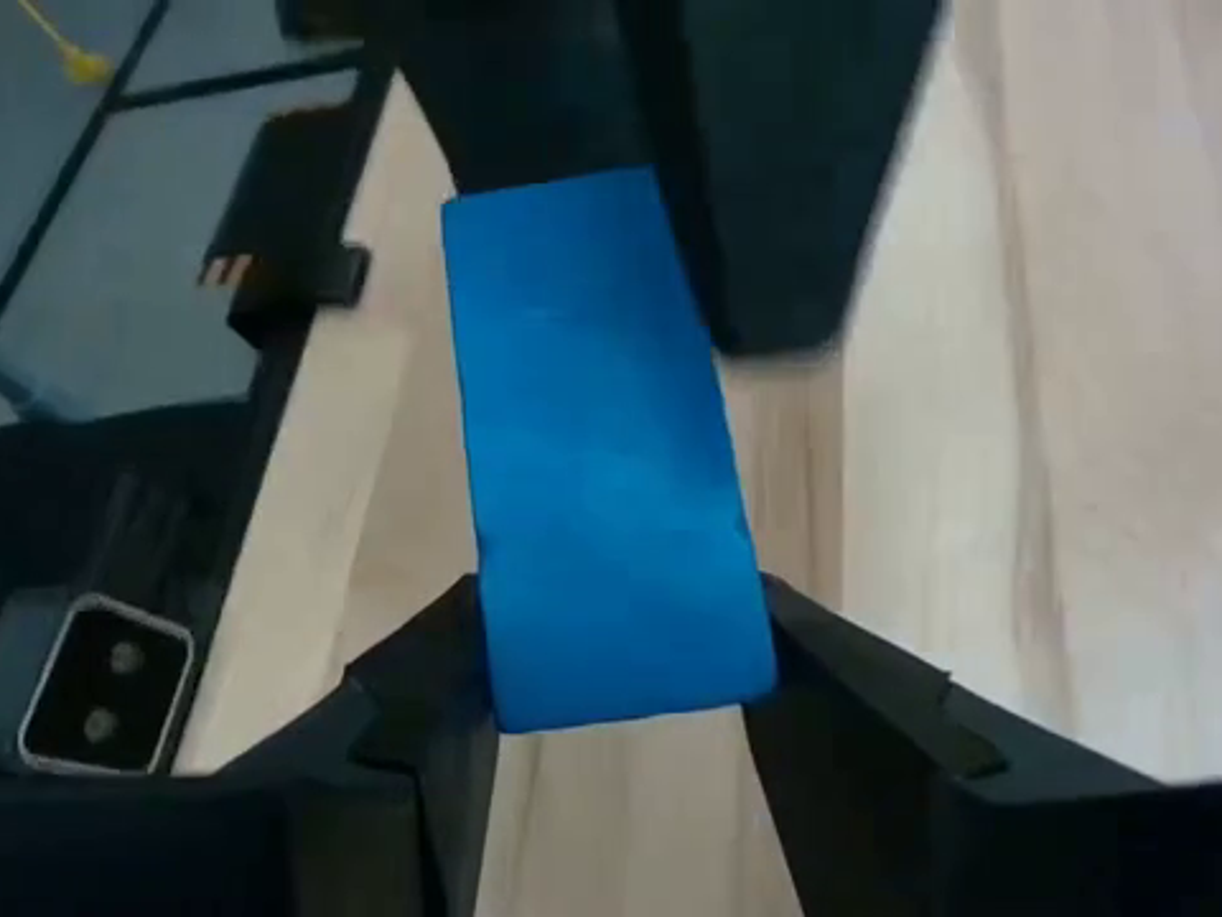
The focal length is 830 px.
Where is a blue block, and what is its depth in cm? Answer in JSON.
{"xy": [630, 635], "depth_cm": 8.6}
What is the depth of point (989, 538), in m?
0.20
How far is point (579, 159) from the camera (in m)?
0.12
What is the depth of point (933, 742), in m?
0.06
